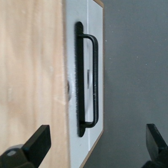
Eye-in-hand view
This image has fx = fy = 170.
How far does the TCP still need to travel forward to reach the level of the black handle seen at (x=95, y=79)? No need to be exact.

5 inches

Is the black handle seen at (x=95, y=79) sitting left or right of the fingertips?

left

